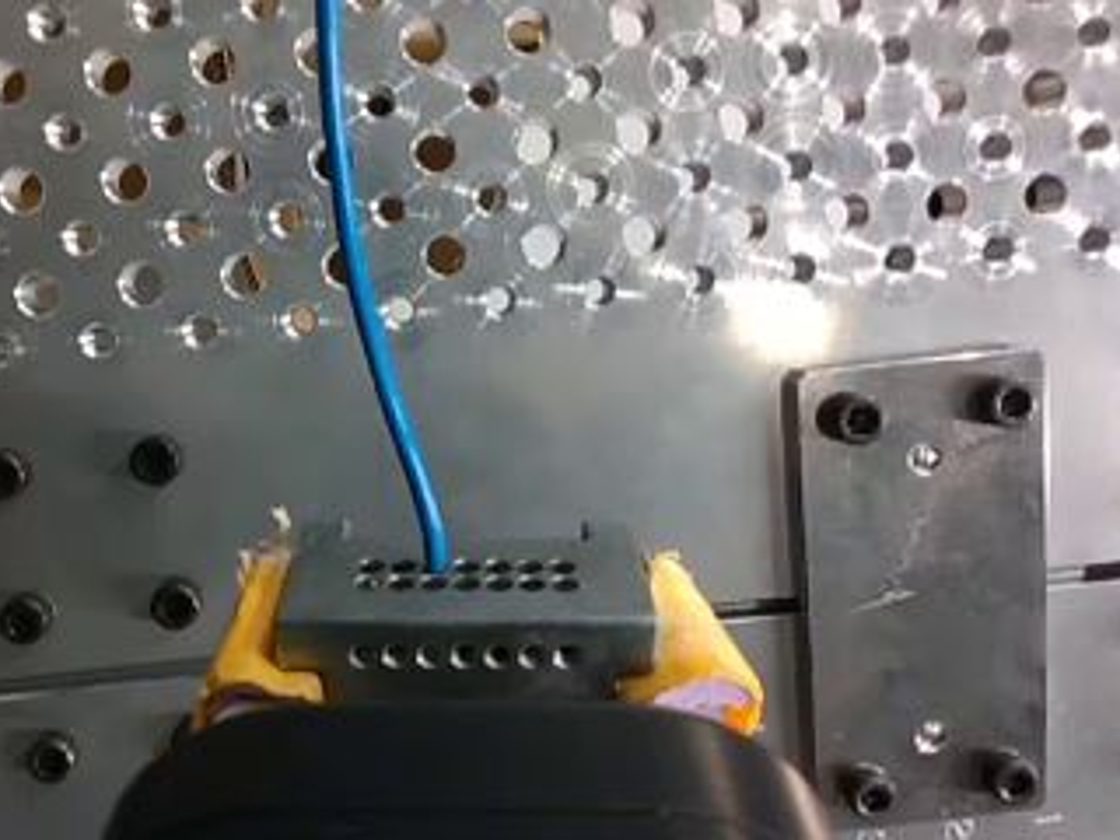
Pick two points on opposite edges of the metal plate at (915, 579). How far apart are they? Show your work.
True span ≈ 5.1 cm
Edge pixels: (796, 592), (1045, 584)
Apparent span = √((1045 - 796)² + (592 - 584)²) = 249 px
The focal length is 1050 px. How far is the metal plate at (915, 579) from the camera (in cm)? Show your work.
Depth = focal length × true span / apparent span = 1050 × 5.1 / 249 = 21.5 cm
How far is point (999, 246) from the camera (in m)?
0.212
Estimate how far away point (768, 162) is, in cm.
20.7
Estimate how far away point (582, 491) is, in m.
0.217
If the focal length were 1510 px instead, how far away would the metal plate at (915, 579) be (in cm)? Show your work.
Depth = focal length × true span / apparent span = 1510 × 5.1 / 249 = 30.9 cm
